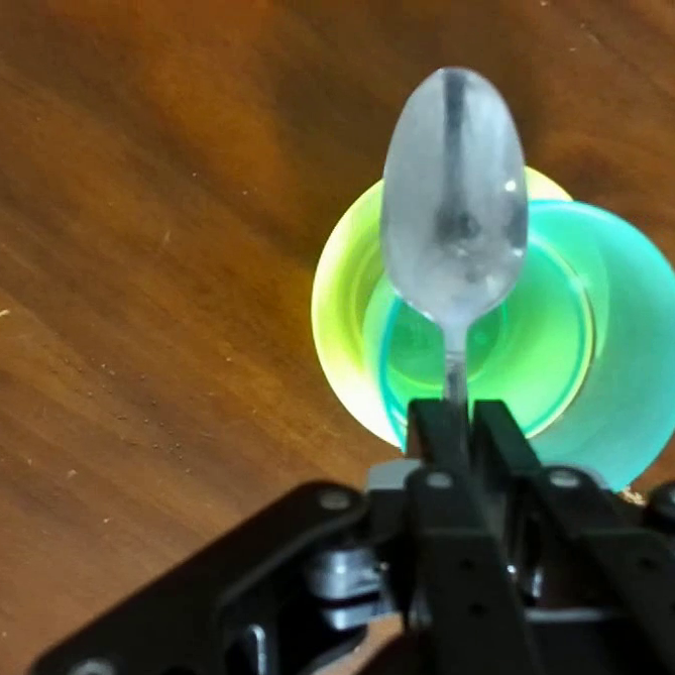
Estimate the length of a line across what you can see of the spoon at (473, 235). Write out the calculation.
Physical span ~ 3.5 cm
Edges: (380, 235), (527, 235)
Apparent span = 527 - 380 = 147 px
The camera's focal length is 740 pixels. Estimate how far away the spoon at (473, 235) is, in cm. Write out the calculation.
Distance = focal length * physical span / apparent span = 740 * 3.5 / 147 = 17.6 cm
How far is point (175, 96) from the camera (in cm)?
32.1
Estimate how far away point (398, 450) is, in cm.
34.8
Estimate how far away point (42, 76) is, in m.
0.317
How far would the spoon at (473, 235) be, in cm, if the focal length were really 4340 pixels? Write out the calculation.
Distance = focal length * physical span / apparent span = 4340 * 3.5 / 147 = 103.3 cm
